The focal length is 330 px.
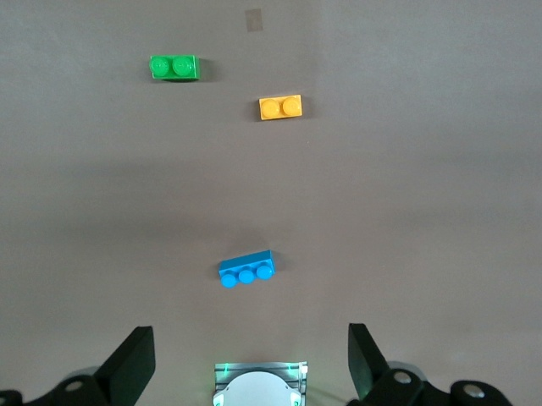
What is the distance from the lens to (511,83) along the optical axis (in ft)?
1.743

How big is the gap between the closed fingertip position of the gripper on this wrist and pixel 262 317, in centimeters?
52.1

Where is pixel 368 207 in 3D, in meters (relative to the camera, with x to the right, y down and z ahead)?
(0.171, 0.002, 0.591)

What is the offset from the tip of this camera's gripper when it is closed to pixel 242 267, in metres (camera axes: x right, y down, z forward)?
(-0.044, 0.045, 0.413)

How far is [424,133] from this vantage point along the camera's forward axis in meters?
0.552

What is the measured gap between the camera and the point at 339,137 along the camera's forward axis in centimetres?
54.9

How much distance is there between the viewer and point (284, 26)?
492 millimetres

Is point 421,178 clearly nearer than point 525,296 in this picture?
Yes

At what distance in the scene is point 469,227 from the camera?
612mm

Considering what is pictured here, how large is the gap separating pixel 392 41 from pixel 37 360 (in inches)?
35.39

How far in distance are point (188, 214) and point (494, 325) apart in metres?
0.670

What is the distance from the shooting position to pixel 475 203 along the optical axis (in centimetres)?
59.6

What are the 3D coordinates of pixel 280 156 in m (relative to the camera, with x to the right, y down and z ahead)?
(0.012, -0.086, 0.555)

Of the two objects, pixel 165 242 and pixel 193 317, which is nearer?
pixel 165 242

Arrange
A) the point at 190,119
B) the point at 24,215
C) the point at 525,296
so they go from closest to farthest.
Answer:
the point at 190,119, the point at 24,215, the point at 525,296

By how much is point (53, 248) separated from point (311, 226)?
1.542ft

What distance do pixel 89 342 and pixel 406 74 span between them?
777 millimetres

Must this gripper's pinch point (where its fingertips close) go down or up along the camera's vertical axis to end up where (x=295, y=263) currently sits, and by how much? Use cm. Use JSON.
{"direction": "down", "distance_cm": 4.5}

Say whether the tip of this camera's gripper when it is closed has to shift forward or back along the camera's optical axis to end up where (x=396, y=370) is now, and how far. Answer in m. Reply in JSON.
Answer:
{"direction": "back", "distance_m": 0.055}

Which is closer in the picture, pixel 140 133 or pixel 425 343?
pixel 140 133

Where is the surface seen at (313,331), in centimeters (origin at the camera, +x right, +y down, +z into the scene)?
(8.3, 25.7, 67.5)

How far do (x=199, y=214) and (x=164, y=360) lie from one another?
34.1 cm

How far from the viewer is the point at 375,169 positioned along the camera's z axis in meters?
0.569

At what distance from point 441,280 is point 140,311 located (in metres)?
0.599

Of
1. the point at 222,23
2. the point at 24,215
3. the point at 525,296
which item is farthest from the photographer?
the point at 525,296

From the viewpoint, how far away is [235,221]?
589mm

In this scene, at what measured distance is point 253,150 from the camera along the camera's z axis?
0.550 m
